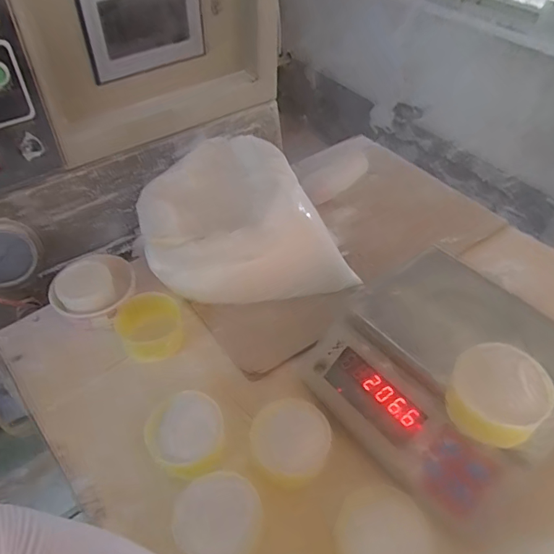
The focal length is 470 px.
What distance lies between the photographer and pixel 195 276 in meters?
0.66

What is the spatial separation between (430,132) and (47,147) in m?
1.92

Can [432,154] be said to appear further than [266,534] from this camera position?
Yes

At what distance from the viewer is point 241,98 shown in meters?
0.84

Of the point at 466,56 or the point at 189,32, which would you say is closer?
the point at 189,32

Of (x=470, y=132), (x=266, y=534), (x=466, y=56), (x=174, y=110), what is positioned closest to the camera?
(x=266, y=534)

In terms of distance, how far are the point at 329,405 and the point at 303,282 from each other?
19.7 cm

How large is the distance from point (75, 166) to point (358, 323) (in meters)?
0.47

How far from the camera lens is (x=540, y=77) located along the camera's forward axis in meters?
1.66

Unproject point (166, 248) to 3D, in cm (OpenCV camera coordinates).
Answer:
(-14.0, -3.7, 60.0)

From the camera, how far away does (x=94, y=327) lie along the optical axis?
68.2cm

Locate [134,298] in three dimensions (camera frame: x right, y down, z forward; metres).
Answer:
(-0.205, 0.032, 0.680)

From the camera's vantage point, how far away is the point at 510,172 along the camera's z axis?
1961 millimetres

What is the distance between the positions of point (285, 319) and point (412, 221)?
1.061ft

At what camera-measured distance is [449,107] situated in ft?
6.68

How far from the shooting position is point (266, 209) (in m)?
0.70

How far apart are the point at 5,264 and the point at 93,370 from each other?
228 millimetres

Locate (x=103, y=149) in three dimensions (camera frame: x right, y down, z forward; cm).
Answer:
(-26.3, -19.4, 71.5)

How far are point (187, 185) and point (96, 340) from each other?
26.0 cm

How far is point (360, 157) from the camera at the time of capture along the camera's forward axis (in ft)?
3.15

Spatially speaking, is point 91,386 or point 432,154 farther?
point 432,154

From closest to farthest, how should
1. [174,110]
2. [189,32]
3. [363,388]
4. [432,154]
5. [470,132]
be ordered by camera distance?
[363,388] < [189,32] < [174,110] < [470,132] < [432,154]

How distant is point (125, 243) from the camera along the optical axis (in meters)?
0.84
